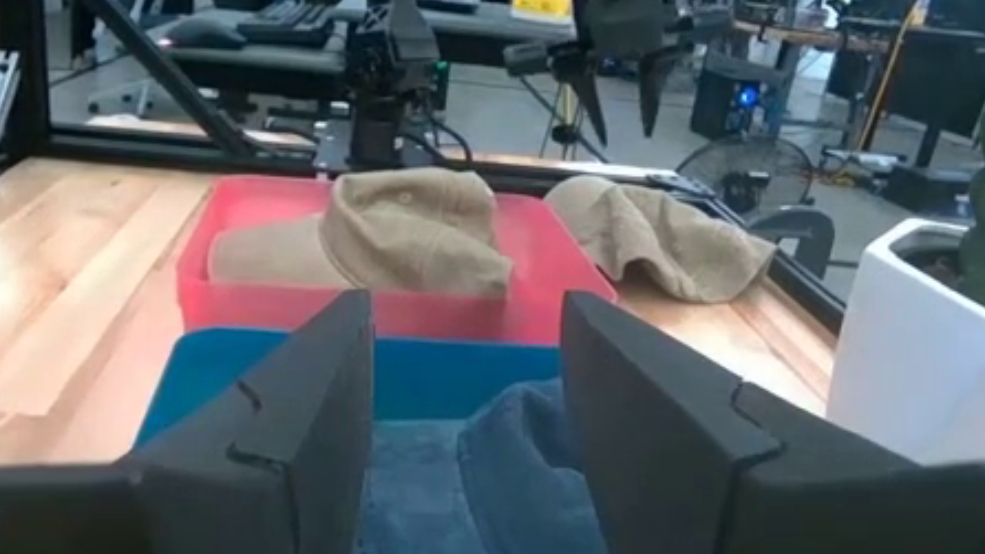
[request] Are my fingertips within 400 millimetres of the tan hat located at (403, 230)? (Y/N)
[reply] Y
